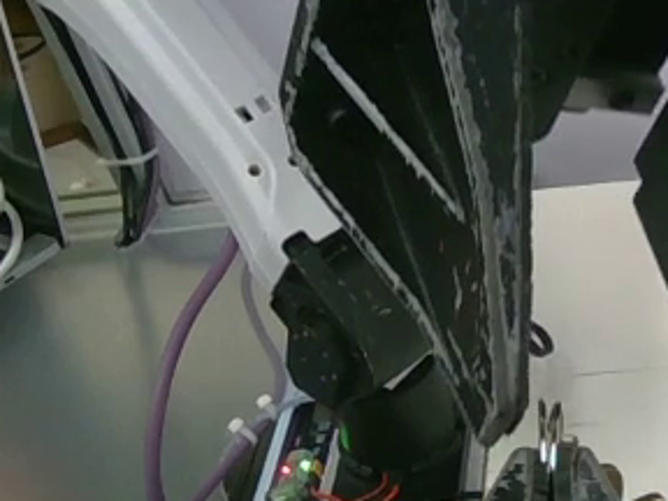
Operator: Can you tell me whether the point at (379,61) or the point at (639,133) is closer to the camera?
Robot: The point at (379,61).
Operator: Can you tell me whether the point at (393,54) or the point at (546,314) is closer to the camera?
Robot: The point at (393,54).
Operator: Can you tell me whether the point at (601,323) or the point at (89,3) is closer to the camera?
Robot: The point at (89,3).
Operator: How far are the point at (379,61) and the point at (546,314) from each other?
Robot: 44.4 cm.
Operator: I want to know how far the point at (91,144) is from the camera.
Robot: 82.4 cm.
